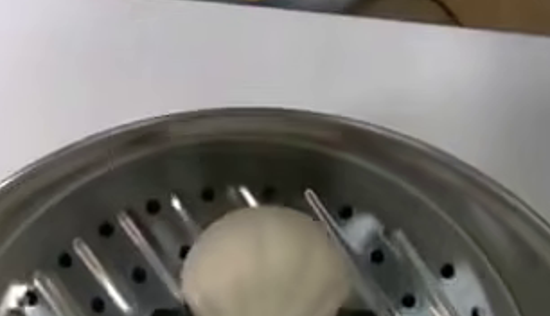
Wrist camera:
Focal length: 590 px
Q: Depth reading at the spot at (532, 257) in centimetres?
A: Around 22.4 cm.
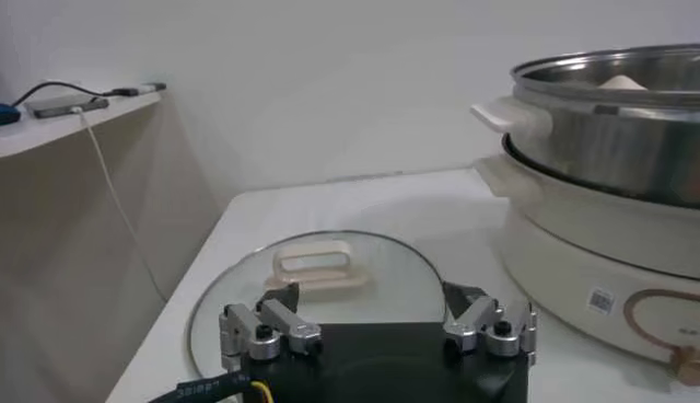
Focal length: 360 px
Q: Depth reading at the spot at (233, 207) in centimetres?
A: Around 65.3 cm.
